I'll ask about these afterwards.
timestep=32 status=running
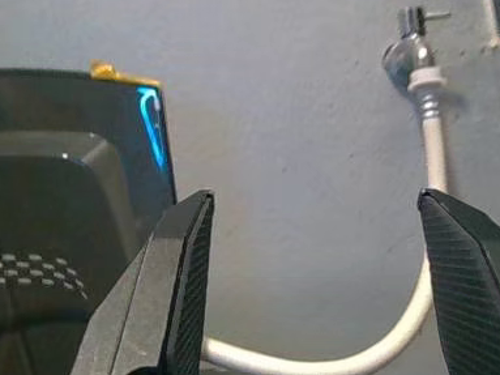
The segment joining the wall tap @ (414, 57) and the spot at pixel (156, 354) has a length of 50.6cm.
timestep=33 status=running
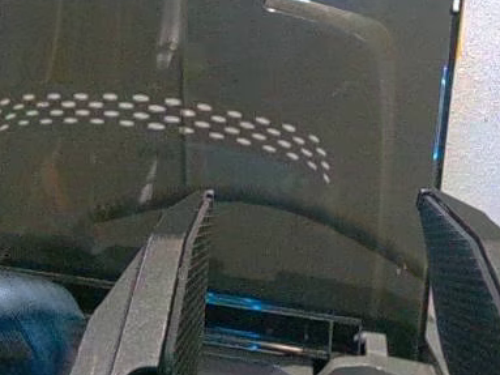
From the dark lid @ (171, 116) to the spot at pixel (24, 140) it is 11.7cm.
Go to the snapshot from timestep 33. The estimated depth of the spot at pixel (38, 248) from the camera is 41.1cm.
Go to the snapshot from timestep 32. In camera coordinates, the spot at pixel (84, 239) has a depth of 40.2cm.
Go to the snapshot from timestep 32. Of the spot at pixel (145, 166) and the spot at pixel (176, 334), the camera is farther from the spot at pixel (145, 166).
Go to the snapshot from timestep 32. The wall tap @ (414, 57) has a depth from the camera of 52.0cm.
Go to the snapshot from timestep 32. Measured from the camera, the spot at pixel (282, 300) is 59.3cm away.
